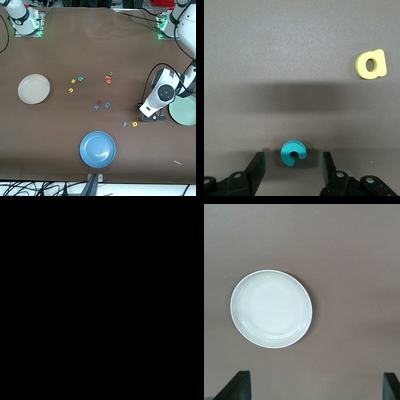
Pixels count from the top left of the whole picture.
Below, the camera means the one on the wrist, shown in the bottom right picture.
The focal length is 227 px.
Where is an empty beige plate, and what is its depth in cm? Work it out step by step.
Pixel: (270, 308)
Endpoints: (230, 309), (312, 309)
Size in pixels = 312 − 230 = 82 px
True size ≈ 19.9 cm
Depth = focal length × true size ÷ size in pixels = 227 × 19.9 ÷ 82 = 55.1 cm
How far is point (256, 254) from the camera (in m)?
0.537
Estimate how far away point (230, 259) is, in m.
0.540
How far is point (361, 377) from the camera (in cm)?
61.8
